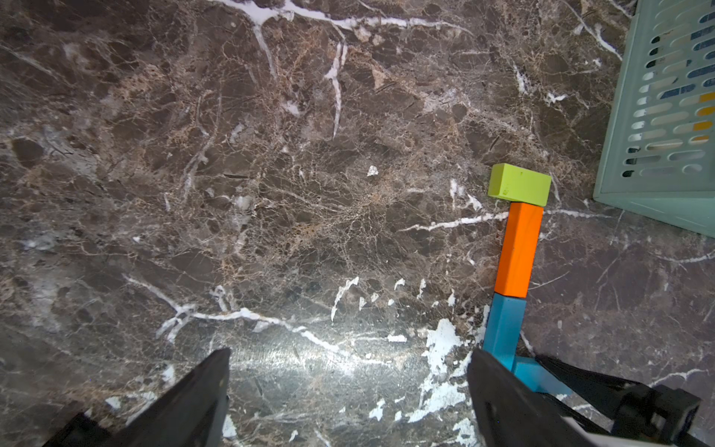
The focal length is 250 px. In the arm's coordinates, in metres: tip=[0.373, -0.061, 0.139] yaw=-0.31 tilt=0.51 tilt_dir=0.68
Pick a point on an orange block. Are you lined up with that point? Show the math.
Orange block: pixel (525, 215)
Going straight down, the gripper lands at: (307, 278)
Error right in the image ≈ 0.215 m
Error up in the image ≈ 0.050 m
Image right, in the arm's axes = (cos(yaw), sin(yaw)) = (cos(-0.31), sin(-0.31)) = (0.952, -0.305)
Image up, in the arm's axes = (-sin(yaw), cos(yaw)) = (0.305, 0.952)
Move = error right × image right + error up × image up = 0.215 × (0.952, -0.305) + 0.050 × (0.305, 0.952) = (0.220, -0.018) m
Goal = tip + move = (0.373, -0.061) + (0.220, -0.018) = (0.593, -0.079) m
Length of the move = √(0.220² + (-0.018)²) = 0.221 m
Lined up (within 0.02 m)? 0.221 ≥ 0.02, so no
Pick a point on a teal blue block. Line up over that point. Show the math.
Teal blue block: pixel (507, 308)
Going straight down, the gripper lands at: (307, 278)
Error right in the image ≈ 0.200 m
Error up in the image ≈ -0.039 m
Image right, in the arm's axes = (cos(yaw), sin(yaw)) = (cos(-0.31), sin(-0.31)) = (0.952, -0.305)
Image up, in the arm's axes = (-sin(yaw), cos(yaw)) = (0.305, 0.952)
Move = error right × image right + error up × image up = 0.200 × (0.952, -0.305) + (-0.039) × (0.305, 0.952) = (0.179, -0.098) m
Goal = tip + move = (0.373, -0.061) + (0.179, -0.098) = (0.552, -0.159) m
Length of the move = √(0.179² + (-0.098)²) = 0.204 m
Lined up already (within 0.02 m)? 0.204 ≥ 0.02, so no
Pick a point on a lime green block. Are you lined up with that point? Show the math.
Lime green block: pixel (517, 183)
Going straight down, the gripper lands at: (307, 278)
Error right in the image ≈ 0.204 m
Error up in the image ≈ 0.079 m
Image right, in the arm's axes = (cos(yaw), sin(yaw)) = (cos(-0.31), sin(-0.31)) = (0.952, -0.305)
Image up, in the arm's axes = (-sin(yaw), cos(yaw)) = (0.305, 0.952)
Move = error right × image right + error up × image up = 0.204 × (0.952, -0.305) + 0.079 × (0.305, 0.952) = (0.218, 0.013) m
Goal = tip + move = (0.373, -0.061) + (0.218, 0.013) = (0.591, -0.048) m
Length of the move = √(0.218² + 0.013²) = 0.218 m
Lined up (within 0.02 m)? 0.218 ≥ 0.02, so no
